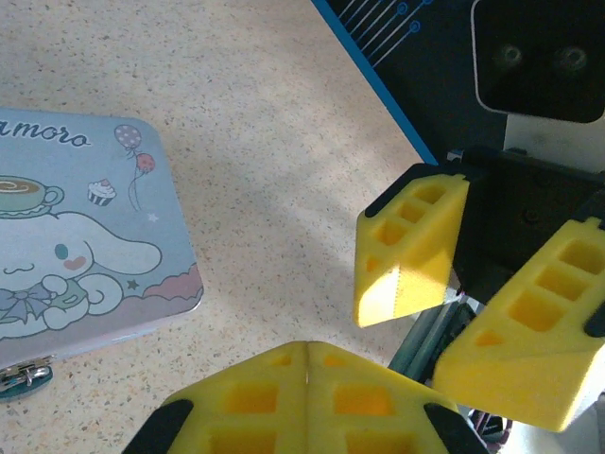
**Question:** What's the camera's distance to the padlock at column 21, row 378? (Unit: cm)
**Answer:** approx. 17.6cm

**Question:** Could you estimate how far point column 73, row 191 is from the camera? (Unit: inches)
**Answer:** approx. 7.6in

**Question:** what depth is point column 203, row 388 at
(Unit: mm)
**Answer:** approx. 67mm

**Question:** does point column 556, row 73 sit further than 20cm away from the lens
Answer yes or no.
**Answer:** no

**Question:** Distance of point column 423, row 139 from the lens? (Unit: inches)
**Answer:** approx. 26.2in

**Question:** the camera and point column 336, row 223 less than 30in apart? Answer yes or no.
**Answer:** yes

